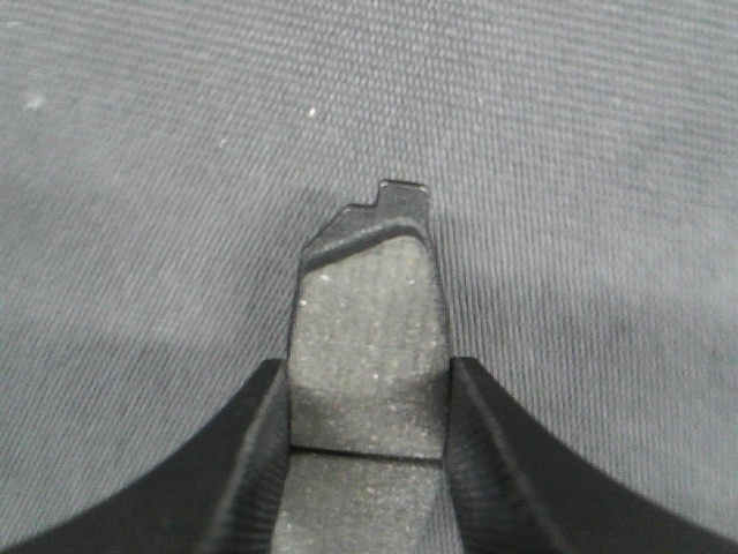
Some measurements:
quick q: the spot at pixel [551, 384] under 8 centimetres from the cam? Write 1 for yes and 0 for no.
0

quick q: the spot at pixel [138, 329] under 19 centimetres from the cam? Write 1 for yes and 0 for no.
1

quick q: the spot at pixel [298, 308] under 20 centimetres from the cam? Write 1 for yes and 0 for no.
1

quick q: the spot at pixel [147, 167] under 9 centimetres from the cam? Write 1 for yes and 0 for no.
0

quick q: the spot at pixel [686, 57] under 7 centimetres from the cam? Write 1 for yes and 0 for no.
0

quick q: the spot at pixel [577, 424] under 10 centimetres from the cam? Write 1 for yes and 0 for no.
0

